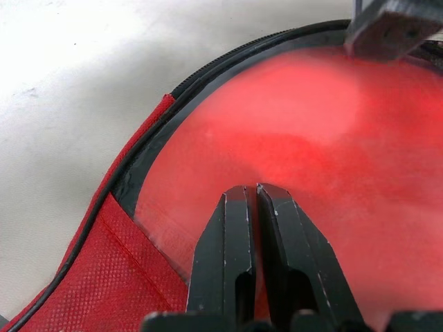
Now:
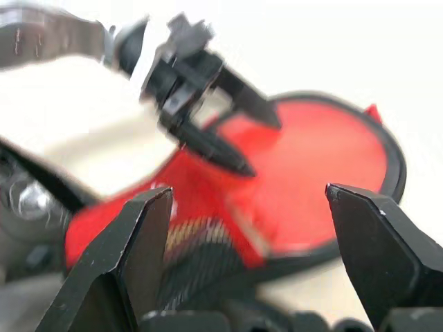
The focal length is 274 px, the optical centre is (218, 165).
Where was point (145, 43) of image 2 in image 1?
out of view
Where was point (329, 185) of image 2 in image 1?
on the gripper
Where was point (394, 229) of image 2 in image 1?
on the gripper
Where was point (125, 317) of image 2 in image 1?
on the gripper
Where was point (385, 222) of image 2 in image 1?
on the gripper
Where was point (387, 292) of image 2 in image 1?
on the gripper
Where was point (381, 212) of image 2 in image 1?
on the gripper
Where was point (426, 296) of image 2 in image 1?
on the gripper
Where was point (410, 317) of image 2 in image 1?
on the gripper
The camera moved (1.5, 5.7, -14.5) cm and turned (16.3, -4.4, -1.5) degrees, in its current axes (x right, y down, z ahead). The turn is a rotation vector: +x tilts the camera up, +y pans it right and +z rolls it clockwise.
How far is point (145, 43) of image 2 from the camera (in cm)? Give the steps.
Match in image 1: out of view, so can't triangulate
Depth by eye ≈ 18.6 cm
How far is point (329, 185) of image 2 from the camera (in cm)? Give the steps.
Match in image 1: it moves with the camera, so can't triangulate
Depth by eye ≈ 10.3 cm
